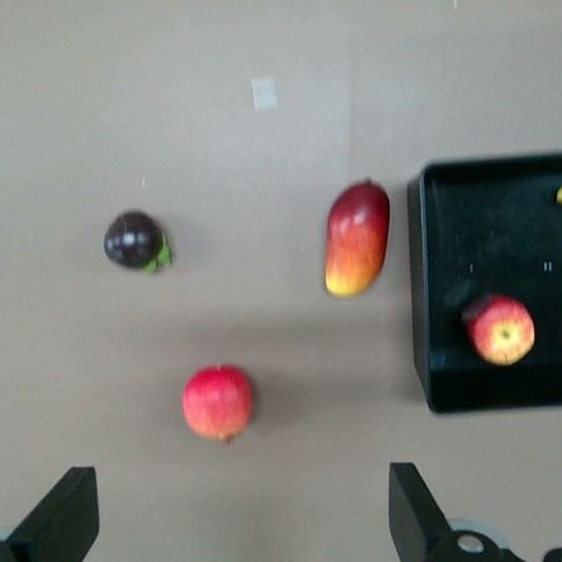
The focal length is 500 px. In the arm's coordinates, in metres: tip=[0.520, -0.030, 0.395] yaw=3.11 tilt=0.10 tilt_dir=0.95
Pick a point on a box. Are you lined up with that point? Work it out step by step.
Box: at (423, 296)
Where the gripper would land: (288, 283)
Error right in the picture ≈ 0.131 m
Error up in the picture ≈ 0.000 m
Picture right, in the arm's axes = (cos(yaw), sin(yaw)) = (cos(3.11), sin(3.11)) = (-1.000, 0.032)
Picture up, in the arm's axes = (-sin(yaw), cos(yaw)) = (-0.032, -1.000)
Move = error right * picture right + error up * picture up = 0.131 * (-1.000, 0.032) + 0.000 * (-0.032, -1.000) = (-0.131, 0.004) m
New position = tip + move = (0.520, -0.030) + (-0.131, 0.004) = (0.389, -0.026) m
Length of the move = sqrt((-0.131)^2 + 0.004^2) = 0.131 m
Lined up (within 0.02 m)? 0.131 >= 0.02, so no
